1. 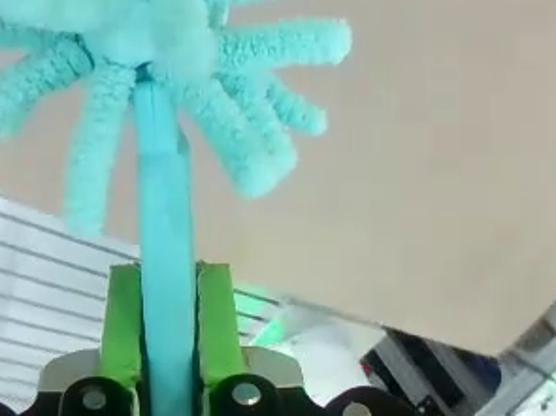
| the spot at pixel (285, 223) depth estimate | 50.8 centimetres. |
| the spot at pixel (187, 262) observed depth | 12.5 centimetres. |
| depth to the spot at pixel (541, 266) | 80.3 centimetres. |
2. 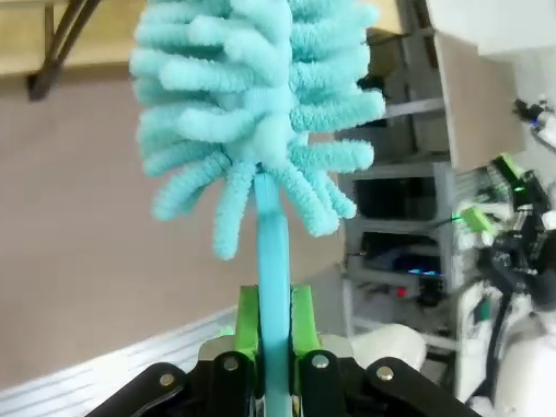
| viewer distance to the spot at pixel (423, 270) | 234.9 centimetres. |
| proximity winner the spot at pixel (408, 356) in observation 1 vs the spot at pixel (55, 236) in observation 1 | The spot at pixel (55, 236) in observation 1. |
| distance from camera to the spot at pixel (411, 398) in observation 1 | 196.1 centimetres. |
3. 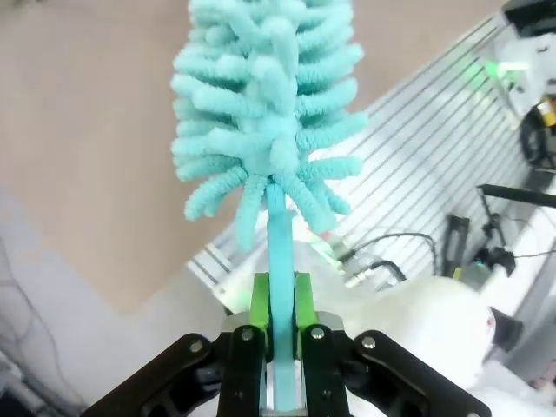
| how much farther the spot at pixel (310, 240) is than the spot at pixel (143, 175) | 21.4 centimetres. |
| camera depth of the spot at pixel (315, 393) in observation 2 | 9.9 centimetres. |
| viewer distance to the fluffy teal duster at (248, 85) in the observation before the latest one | 10.6 centimetres. |
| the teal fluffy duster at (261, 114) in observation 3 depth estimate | 10.5 centimetres. |
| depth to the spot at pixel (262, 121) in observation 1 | 12.3 centimetres. |
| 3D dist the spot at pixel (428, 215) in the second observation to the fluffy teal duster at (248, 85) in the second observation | 244.5 centimetres. |
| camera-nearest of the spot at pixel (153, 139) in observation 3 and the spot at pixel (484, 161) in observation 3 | The spot at pixel (153, 139) in observation 3. |
